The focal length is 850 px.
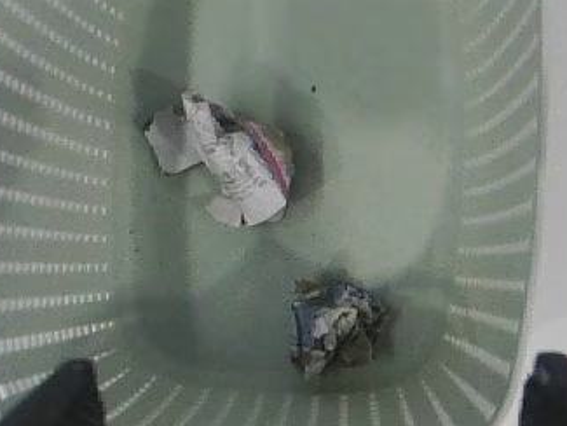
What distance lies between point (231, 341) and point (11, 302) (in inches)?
3.48

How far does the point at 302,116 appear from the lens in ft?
1.048

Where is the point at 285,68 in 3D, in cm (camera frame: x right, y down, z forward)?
(0.1, -5.4, 32.1)

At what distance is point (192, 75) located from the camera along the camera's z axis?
32.5cm

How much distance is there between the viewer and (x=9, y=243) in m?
0.258

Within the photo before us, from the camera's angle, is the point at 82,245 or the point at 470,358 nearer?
the point at 470,358

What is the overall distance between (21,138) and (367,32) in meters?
0.131

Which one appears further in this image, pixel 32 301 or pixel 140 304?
pixel 140 304

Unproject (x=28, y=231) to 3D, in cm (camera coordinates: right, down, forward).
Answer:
(-7.9, 0.6, 26.9)

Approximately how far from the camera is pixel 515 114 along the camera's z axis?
0.811 ft

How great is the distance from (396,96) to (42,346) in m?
0.151

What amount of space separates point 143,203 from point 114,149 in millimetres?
23

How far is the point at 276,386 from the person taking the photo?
1.017ft

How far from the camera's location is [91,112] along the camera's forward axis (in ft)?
1.014

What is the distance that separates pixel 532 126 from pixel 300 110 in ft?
0.364

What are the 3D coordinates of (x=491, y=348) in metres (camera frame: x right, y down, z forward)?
(0.060, 0.039, 0.247)

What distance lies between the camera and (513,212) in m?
0.244

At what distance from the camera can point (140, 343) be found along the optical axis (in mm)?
318

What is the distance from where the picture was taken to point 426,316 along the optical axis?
307 mm

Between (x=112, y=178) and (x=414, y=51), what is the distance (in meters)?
0.122

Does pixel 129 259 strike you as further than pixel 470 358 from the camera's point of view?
Yes
